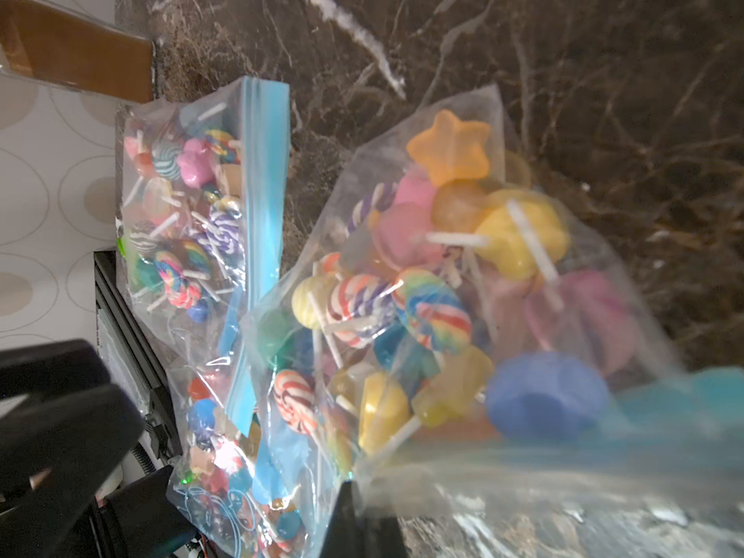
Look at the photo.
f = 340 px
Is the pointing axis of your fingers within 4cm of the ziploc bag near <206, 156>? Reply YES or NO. NO
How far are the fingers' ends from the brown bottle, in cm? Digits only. 28.5
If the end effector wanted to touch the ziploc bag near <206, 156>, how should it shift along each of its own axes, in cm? left 7.9, up 7.2, forward 11.9
